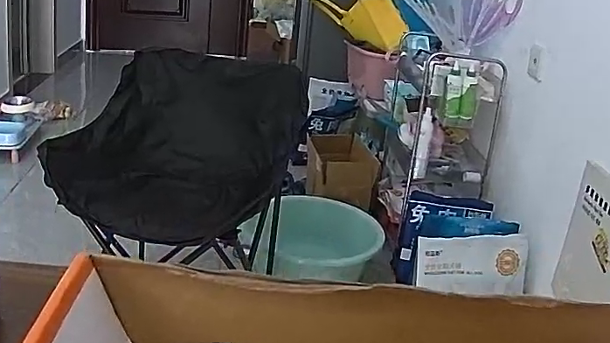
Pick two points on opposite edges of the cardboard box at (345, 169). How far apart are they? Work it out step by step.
Real size ≈ 22.8 cm
Opposite edges: (307, 161), (376, 176)
Size in the image = √((376 − 307)² + (176 − 161)²) = 71 px
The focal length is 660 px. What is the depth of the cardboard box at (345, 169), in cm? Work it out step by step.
Depth = focal length × real size / size in the image = 660 × 22.8 / 71 = 211.9 cm
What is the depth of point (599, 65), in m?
1.217
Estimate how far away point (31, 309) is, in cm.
39.8
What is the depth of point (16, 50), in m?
3.317
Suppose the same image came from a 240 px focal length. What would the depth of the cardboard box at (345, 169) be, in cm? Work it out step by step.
Depth = focal length × real size / size in the image = 240 × 22.8 / 71 = 77.1 cm
